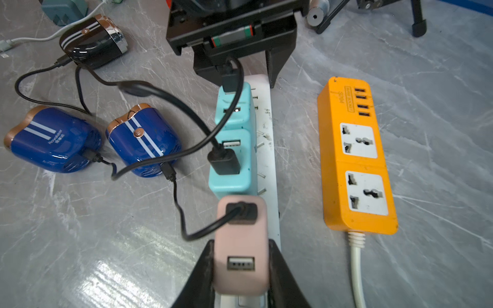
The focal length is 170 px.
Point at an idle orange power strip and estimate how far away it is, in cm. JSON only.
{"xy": [354, 155], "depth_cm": 16.9}
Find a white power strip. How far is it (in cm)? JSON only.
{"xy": [266, 149], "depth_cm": 16.8}
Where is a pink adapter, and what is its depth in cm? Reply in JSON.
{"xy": [240, 235], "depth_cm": 8.2}
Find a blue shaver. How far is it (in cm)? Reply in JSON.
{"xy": [143, 139], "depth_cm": 16.6}
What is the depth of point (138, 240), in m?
0.163
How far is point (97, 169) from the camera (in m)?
0.187
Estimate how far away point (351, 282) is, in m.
0.155
